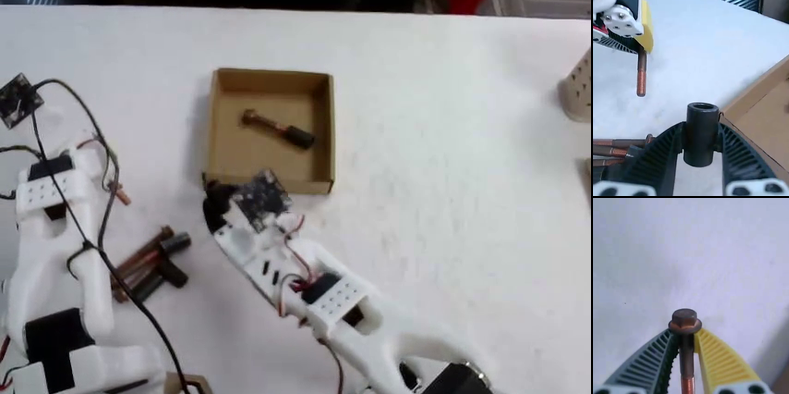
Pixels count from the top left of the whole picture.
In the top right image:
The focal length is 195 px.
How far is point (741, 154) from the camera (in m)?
0.101
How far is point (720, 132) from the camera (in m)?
0.124
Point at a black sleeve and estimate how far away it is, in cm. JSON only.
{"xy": [701, 115], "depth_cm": 12.0}
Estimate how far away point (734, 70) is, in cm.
29.8
